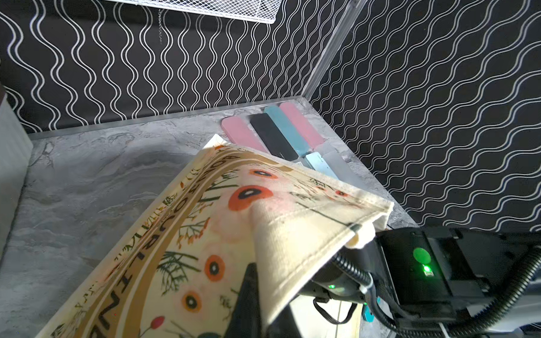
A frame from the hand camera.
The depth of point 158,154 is 19.4 in.
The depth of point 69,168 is 15.7 in.
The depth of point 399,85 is 26.2 in.
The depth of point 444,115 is 23.4 in.
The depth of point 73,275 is 12.6 in.
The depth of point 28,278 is 11.8 in.
